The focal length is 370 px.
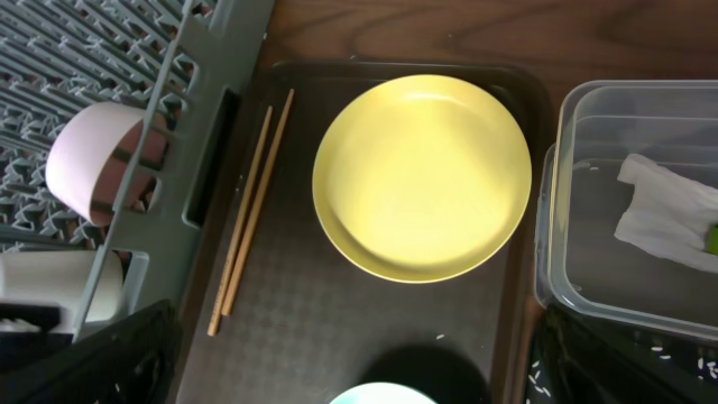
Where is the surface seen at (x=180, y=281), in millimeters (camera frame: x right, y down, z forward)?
(-175, 80, 362)

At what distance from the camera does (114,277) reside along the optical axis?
30.8 cm

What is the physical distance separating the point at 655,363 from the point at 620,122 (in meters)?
0.220

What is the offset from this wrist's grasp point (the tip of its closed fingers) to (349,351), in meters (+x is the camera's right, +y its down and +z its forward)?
(-0.005, 0.094, 0.216)

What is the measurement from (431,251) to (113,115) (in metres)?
0.297

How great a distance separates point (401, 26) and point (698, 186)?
0.932 feet

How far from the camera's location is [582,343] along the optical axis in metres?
0.078

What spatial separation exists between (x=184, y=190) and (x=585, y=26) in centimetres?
40.0

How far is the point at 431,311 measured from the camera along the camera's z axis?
0.979 feet

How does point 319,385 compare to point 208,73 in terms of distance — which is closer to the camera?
point 319,385

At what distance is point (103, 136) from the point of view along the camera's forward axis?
0.973 feet

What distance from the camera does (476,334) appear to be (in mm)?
285

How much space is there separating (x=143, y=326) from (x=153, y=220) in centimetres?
28.0

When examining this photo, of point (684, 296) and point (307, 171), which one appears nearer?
point (684, 296)

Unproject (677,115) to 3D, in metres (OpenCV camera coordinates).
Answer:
(0.196, -0.052, 0.220)

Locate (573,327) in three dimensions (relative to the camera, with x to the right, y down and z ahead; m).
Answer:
(0.049, 0.028, 0.081)

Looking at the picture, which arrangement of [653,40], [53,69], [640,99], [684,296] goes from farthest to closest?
[53,69], [653,40], [684,296], [640,99]

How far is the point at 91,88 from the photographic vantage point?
18.41 inches

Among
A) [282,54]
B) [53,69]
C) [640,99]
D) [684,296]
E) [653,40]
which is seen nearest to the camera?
[640,99]

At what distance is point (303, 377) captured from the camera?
0.317 metres

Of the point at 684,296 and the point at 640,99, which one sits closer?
the point at 640,99

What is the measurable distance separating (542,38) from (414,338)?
0.290 m

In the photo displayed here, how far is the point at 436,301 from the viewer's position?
299mm

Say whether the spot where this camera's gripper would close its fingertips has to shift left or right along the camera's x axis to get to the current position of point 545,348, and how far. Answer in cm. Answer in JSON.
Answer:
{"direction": "right", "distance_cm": 4.9}

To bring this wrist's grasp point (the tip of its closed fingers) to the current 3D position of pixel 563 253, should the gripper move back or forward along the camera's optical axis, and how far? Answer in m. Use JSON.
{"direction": "forward", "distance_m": 0.098}

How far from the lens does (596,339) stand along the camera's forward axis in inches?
2.91

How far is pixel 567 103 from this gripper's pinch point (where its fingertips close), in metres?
0.192
